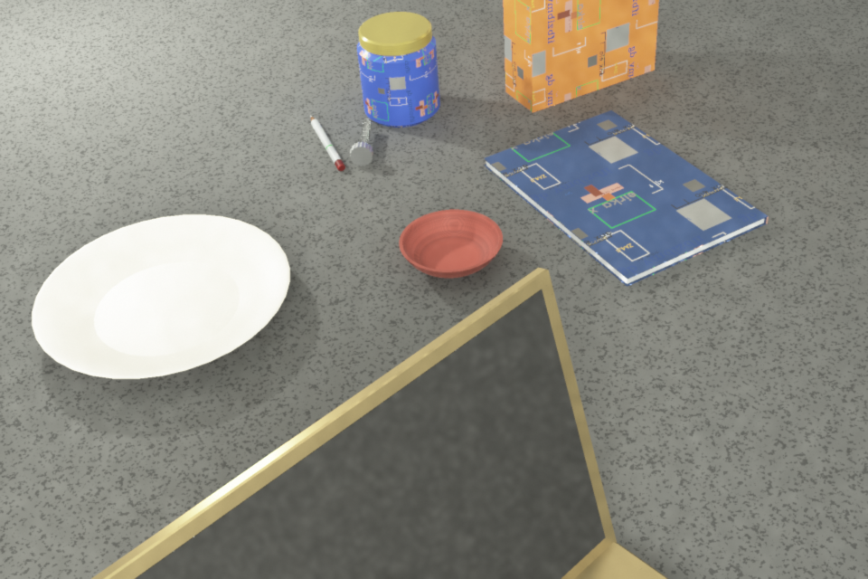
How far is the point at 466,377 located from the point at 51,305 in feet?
1.63

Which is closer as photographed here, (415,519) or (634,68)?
(415,519)

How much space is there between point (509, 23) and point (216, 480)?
60.5cm

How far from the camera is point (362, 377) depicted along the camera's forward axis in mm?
897

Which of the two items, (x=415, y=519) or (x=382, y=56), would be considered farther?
(x=382, y=56)

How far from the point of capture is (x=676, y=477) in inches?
31.30

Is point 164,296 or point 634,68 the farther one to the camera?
point 634,68

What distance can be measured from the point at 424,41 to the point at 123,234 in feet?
1.20

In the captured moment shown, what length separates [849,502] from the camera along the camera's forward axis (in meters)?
0.77

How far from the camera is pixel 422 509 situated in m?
0.62

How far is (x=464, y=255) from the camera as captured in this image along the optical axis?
100.7 centimetres

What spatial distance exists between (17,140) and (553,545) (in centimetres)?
82.5

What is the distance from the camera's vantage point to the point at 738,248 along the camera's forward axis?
3.264ft

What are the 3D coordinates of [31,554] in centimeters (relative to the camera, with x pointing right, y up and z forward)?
(-28.5, -18.7, 78.0)

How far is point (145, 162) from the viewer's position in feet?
3.86

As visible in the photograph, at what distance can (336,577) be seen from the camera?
0.59 metres

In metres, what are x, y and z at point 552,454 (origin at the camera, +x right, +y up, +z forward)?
(0.074, -0.102, 0.682)
